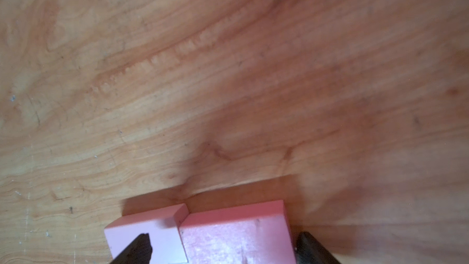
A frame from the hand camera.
Fingertips to the light pink block at pixel 233,239: how far? (Unit: centimeters) Number only.
Answer: 0.6
